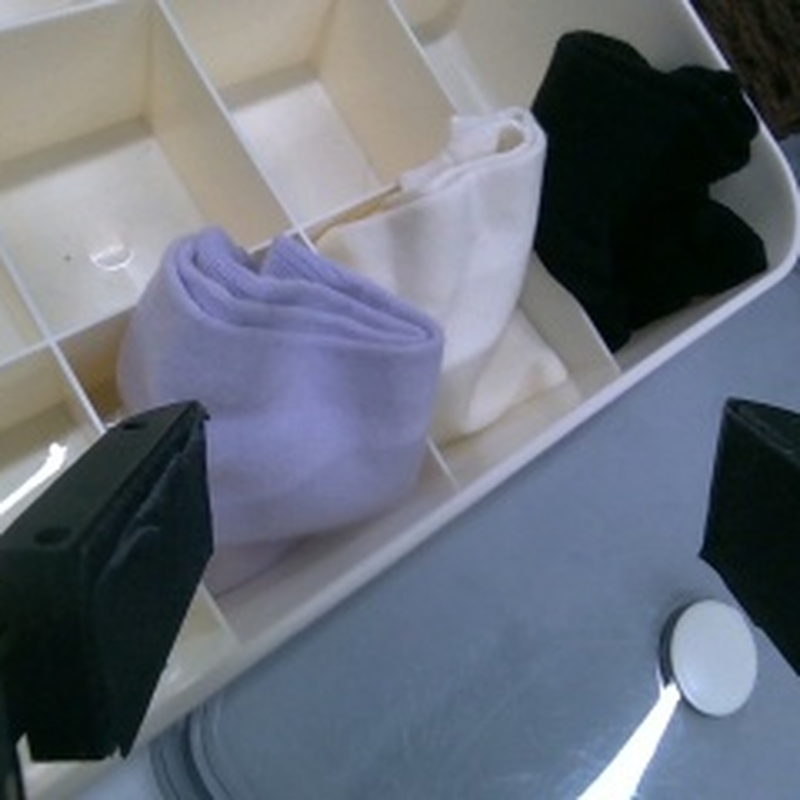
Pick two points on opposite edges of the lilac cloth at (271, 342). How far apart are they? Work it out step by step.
Physical size ~ 6.3 cm
Opposite edges: (220, 232), (355, 523)
Size in the image = sqrt((355 - 220)**2 + (523 - 232)**2) = 321 px
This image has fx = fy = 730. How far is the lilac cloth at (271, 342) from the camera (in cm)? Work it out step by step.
Distance from the camera = focal length * physical size / size in the image = 730 * 6.3 / 321 = 14.3 cm
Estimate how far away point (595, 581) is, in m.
0.228
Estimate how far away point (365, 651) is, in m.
0.196
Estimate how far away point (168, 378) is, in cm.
13.4
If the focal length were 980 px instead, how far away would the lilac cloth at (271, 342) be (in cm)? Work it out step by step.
Distance from the camera = focal length * physical size / size in the image = 980 * 6.3 / 321 = 19.2 cm
